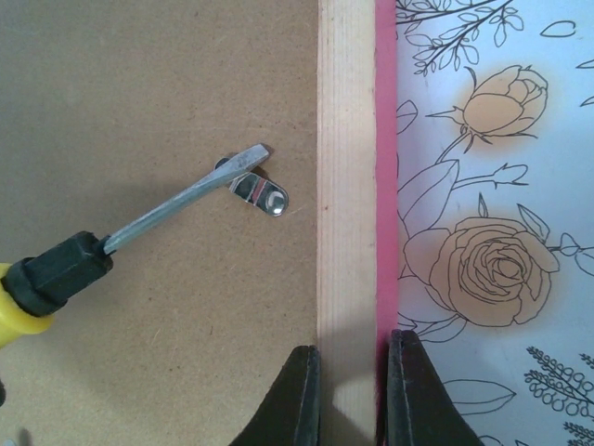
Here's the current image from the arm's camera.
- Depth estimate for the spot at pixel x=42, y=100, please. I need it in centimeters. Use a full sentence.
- The spot at pixel x=42, y=100 sits 15.4 centimeters from the camera.
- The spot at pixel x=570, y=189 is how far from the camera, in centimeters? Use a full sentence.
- From the viewpoint of this photo, the spot at pixel x=570, y=189 is 8.4 centimeters away.
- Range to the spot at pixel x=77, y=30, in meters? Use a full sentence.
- From the lens, the spot at pixel x=77, y=30 is about 0.147 meters away.
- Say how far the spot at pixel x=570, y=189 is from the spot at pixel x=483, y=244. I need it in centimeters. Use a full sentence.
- The direct distance between the spot at pixel x=570, y=189 and the spot at pixel x=483, y=244 works out to 2.2 centimeters.
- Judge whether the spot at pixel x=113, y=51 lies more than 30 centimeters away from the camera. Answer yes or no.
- No
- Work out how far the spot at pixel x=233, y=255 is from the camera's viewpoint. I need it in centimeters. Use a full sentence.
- The distance between the lens and the spot at pixel x=233, y=255 is 11.2 centimeters.
